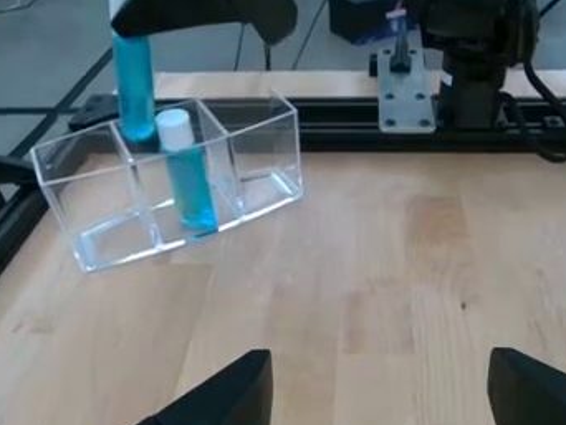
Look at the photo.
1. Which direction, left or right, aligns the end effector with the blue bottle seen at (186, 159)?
left
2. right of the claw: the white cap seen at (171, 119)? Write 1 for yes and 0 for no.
0
